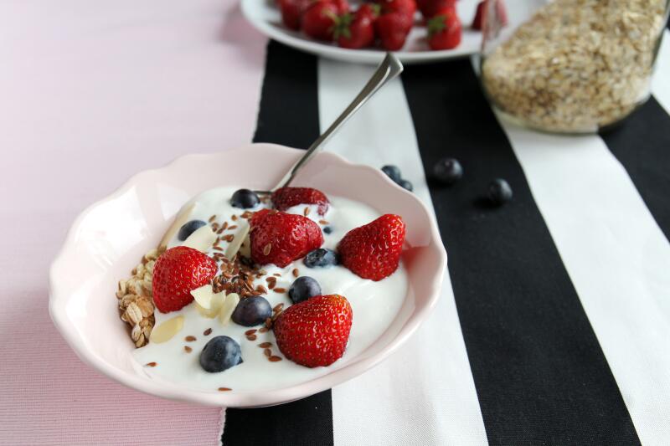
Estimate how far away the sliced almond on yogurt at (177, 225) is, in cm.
49.8
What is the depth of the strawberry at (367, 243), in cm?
46.5
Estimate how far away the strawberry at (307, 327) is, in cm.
42.7
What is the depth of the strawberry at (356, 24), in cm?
69.9
